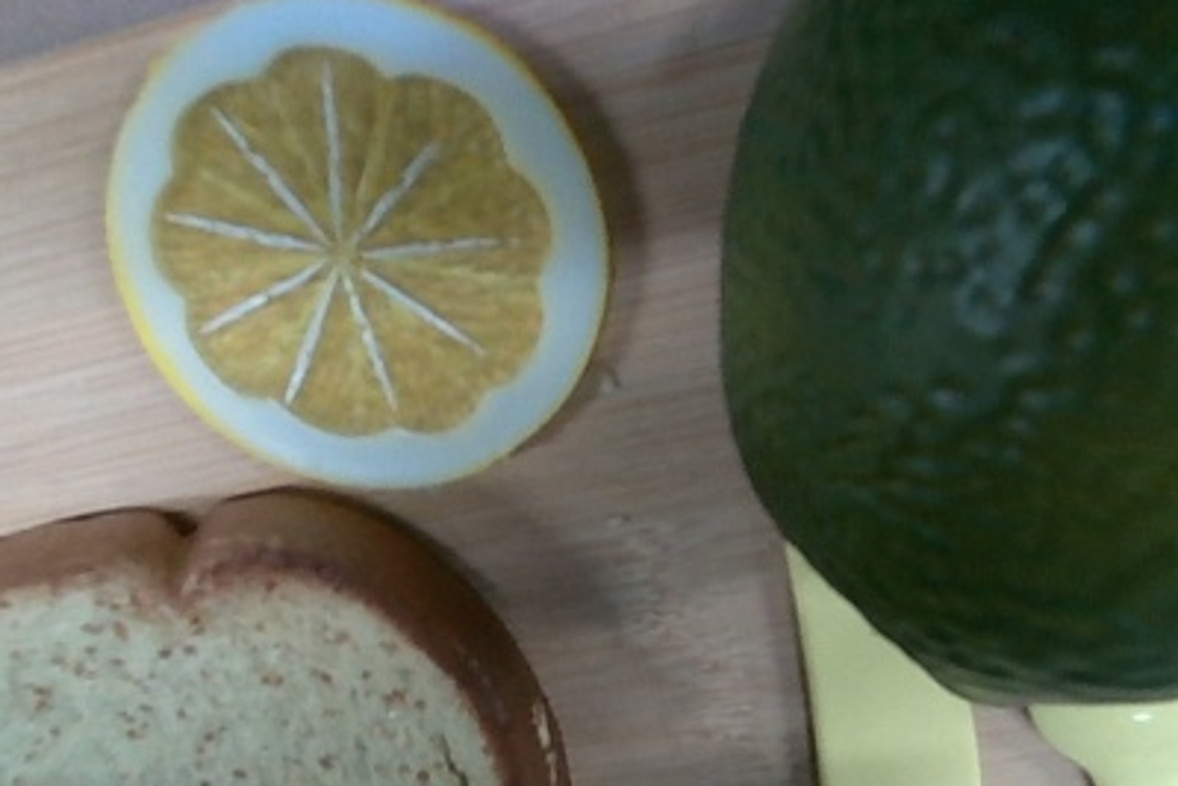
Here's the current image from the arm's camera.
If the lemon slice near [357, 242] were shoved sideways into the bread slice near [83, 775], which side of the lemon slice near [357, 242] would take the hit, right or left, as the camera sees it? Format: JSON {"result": "left"}
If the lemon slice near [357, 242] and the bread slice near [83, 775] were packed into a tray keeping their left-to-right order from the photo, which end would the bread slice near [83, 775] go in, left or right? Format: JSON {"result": "left"}
